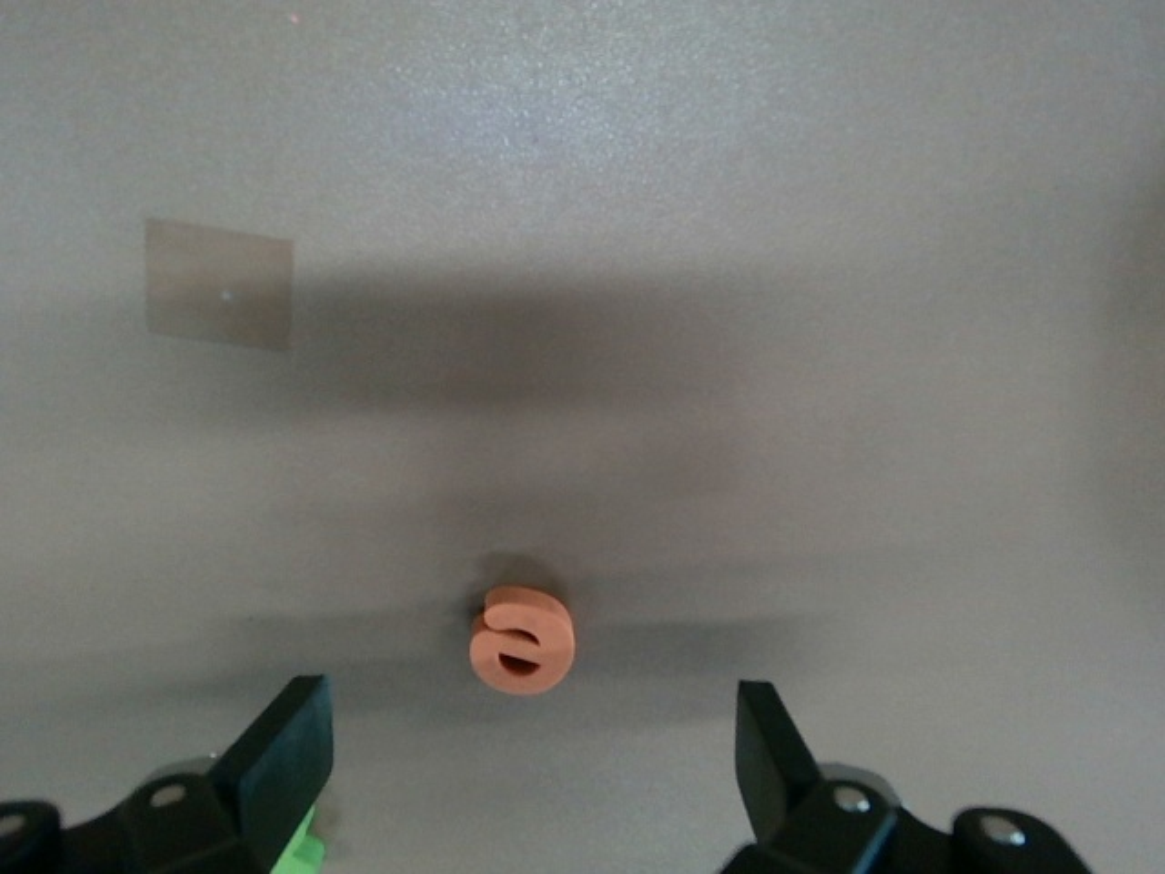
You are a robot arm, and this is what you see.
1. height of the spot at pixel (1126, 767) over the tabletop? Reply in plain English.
Measured up from the tabletop, the spot at pixel (1126, 767) is at 0.000 m.
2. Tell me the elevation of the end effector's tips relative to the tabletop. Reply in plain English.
The tool tip's height over the tabletop is 0.016 m.
